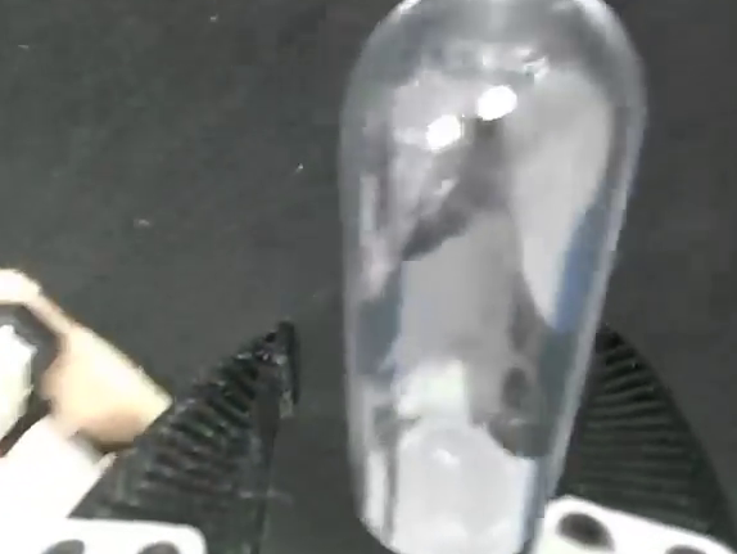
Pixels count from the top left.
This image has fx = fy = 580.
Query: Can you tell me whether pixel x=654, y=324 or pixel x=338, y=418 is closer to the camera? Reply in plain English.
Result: Pixel x=654, y=324, I think.
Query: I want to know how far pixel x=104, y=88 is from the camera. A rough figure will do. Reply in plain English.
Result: Around 14 cm.
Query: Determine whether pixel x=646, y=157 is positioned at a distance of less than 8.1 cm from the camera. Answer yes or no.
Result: no
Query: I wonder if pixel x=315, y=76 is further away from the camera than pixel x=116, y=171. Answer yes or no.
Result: no
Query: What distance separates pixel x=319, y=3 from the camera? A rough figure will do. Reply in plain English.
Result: 12 cm from the camera.
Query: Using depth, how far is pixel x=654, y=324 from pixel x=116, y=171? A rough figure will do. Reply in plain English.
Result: Approximately 14 cm.
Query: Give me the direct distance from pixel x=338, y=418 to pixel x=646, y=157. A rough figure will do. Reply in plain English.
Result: Close to 11 cm.
